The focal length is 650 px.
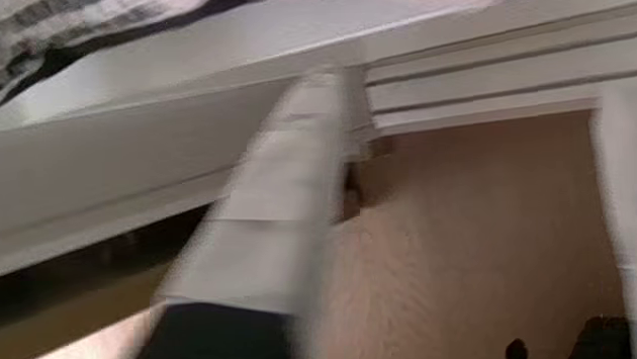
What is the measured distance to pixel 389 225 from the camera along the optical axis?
39.62 inches

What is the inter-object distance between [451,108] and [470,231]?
0.20m

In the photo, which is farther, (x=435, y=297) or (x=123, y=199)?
(x=435, y=297)

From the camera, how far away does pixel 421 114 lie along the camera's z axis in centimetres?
83.7

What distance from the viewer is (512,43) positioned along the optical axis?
716 millimetres

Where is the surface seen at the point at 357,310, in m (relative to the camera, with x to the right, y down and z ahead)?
(0.067, 0.216, 1.103)

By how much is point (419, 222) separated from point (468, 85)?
0.871 ft

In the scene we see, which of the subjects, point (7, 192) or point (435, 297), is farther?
point (435, 297)

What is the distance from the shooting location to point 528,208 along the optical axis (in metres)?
0.84

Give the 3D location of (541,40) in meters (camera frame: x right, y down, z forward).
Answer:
(0.246, -0.153, 0.691)

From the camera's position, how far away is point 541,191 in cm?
82.0

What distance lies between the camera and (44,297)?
0.77 meters

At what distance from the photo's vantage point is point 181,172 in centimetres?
69.9

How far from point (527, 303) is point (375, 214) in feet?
0.88

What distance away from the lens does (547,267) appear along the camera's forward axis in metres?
0.84

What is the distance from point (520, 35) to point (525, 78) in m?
0.05

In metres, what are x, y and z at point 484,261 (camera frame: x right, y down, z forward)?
(0.233, 0.115, 0.905)

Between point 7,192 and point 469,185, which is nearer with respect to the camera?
point 7,192

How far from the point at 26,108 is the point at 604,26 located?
1.796 feet

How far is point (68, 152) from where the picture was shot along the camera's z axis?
61.4 cm

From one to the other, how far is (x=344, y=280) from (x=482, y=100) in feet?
1.50
